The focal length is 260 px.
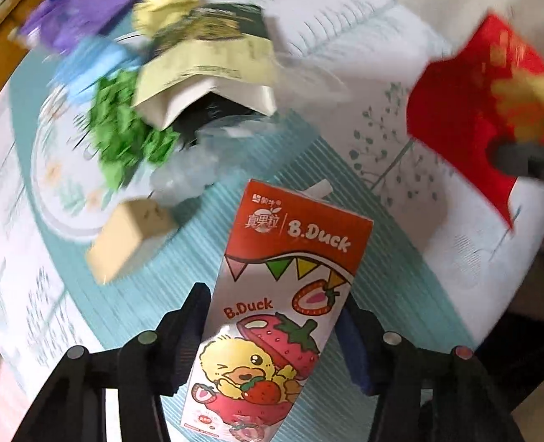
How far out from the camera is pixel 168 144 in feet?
0.492

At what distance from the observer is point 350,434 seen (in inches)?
5.83

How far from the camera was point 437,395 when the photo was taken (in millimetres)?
57

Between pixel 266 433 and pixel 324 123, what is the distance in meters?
0.194

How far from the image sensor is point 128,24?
18.9 cm

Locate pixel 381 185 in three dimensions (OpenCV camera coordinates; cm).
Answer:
(7.4, -2.4, 16.3)

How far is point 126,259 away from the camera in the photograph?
0.416 feet

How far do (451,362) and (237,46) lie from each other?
18.4 centimetres

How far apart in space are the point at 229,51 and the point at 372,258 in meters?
0.155

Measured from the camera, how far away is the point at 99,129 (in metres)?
0.136

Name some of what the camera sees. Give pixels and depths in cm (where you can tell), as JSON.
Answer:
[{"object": "green crumpled wrapper", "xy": [125, 133], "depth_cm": 13.3}, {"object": "open dark-and-cream carton", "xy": [208, 62], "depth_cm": 11.5}, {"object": "tan little box", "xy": [128, 237], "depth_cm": 12.2}, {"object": "yellow crumpled wrapper", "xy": [167, 3]}, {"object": "blue scrap", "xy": [96, 62], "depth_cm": 13.7}, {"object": "strawberry milk carton", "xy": [283, 300], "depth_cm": 9.4}]

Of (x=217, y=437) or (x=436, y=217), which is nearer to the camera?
(x=217, y=437)

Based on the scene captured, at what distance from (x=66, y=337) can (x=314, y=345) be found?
228 millimetres

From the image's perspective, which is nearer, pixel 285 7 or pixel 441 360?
pixel 441 360

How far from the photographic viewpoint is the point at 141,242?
0.397 ft

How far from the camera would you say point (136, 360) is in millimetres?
62

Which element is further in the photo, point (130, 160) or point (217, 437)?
point (130, 160)

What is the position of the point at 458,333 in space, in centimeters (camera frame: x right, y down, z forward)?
(14.9, 8.9, 15.1)
